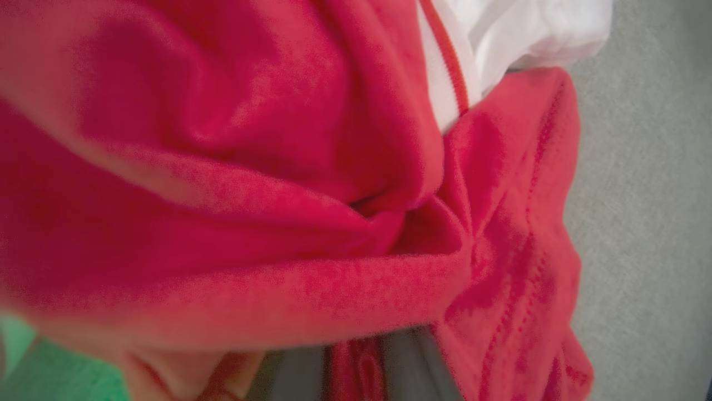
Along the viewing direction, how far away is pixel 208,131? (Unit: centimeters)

7 centimeters

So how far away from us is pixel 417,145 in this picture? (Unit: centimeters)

7 centimeters

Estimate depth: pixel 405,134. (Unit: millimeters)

75 millimeters

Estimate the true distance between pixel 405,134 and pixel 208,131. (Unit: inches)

2 inches

